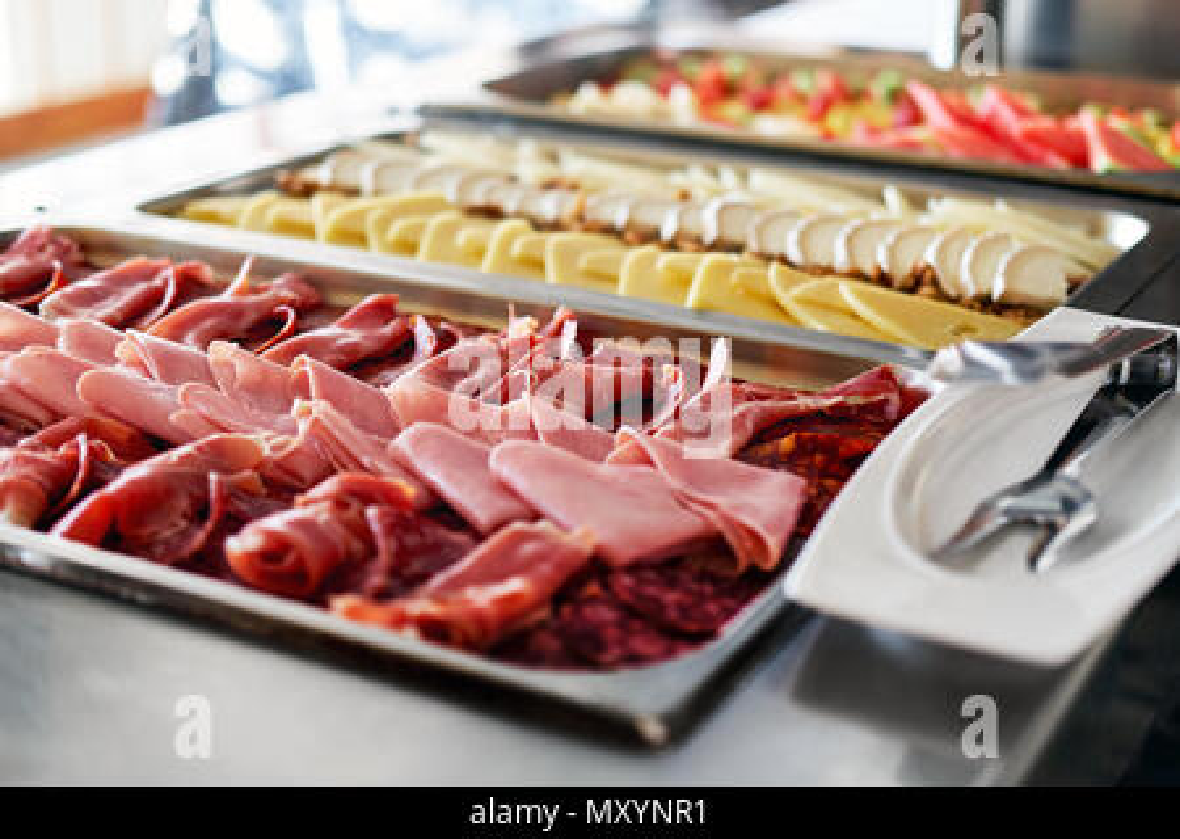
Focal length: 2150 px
Prompt: Estimate depth: the yellow cheese slice at (924, 318).
Response: Approx. 116.4 cm.

Prompt: how far away is pixel (656, 614) from the camera in this shot
Response: Approx. 84.2 cm.

Prompt: Is it pixel (819, 706) or pixel (1029, 208) that's farther from the camera?
Response: Pixel (1029, 208).

